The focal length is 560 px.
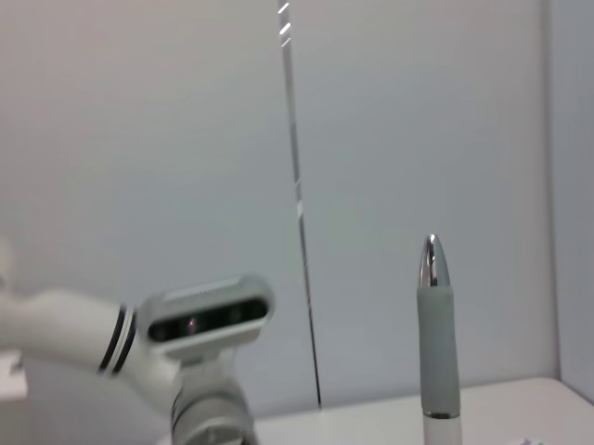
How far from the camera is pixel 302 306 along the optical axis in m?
0.80

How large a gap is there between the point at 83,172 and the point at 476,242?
1.795 ft

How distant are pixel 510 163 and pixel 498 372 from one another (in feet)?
1.03

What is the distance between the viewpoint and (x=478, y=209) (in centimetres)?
80.5

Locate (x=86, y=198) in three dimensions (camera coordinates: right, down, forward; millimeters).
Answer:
(-281, -33, 735)

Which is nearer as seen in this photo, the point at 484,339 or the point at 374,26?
the point at 374,26

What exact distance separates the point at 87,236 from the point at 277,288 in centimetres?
26.3

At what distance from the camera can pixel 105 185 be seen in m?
0.73

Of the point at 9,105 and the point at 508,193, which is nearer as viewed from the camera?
the point at 9,105

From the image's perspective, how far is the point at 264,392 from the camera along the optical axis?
2.709 feet

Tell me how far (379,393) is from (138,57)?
0.58m

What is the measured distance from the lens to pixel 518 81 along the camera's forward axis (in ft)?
2.54

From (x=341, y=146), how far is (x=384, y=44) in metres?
0.14

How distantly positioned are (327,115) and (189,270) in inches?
11.09

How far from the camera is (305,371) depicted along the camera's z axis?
82.6 centimetres

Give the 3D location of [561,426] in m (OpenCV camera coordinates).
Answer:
(0.325, 0.256, 0.715)

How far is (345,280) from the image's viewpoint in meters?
0.81

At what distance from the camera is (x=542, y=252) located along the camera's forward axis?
824 mm

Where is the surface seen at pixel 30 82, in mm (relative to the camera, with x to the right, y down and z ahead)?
(-336, -175, 700)

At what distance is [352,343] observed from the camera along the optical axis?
2.712 ft
